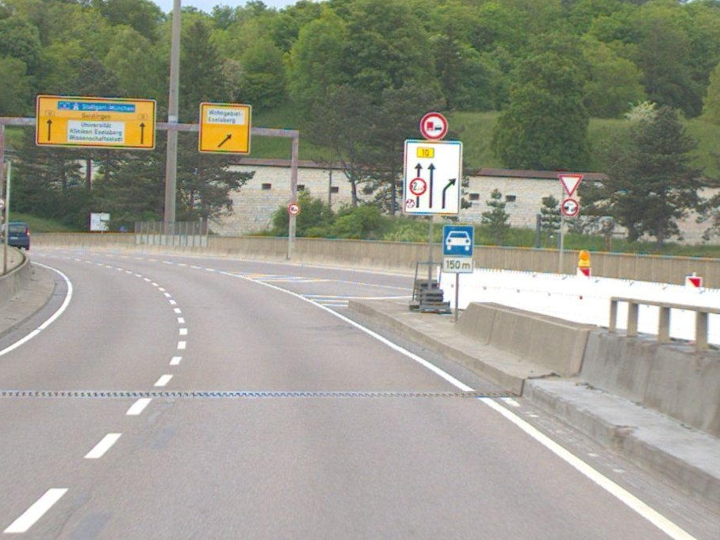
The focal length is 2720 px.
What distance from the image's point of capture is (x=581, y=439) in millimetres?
24105

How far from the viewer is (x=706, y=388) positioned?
77.2ft

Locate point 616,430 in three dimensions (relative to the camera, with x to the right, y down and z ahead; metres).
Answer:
(2.28, 1.42, 24.03)

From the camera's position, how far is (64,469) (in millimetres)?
20227

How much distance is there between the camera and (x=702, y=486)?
18.6 m

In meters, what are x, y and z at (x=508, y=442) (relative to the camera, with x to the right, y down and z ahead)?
(1.30, 1.49, 23.69)

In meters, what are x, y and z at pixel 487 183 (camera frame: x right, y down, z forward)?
(2.73, -1.84, 58.29)

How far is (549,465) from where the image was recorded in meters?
20.8

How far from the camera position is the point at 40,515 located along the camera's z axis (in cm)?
1659

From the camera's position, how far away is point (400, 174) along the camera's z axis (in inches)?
2311

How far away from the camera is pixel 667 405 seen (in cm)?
2553

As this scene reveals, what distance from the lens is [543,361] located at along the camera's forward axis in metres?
36.1
